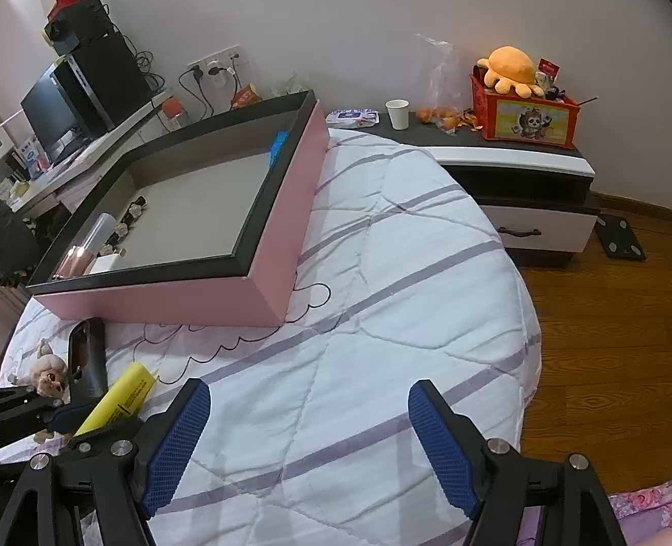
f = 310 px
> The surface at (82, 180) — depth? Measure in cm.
74.6
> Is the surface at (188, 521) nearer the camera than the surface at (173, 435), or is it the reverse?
surface at (173, 435)
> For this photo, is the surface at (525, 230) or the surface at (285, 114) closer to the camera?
surface at (285, 114)
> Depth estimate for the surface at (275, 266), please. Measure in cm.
17.5
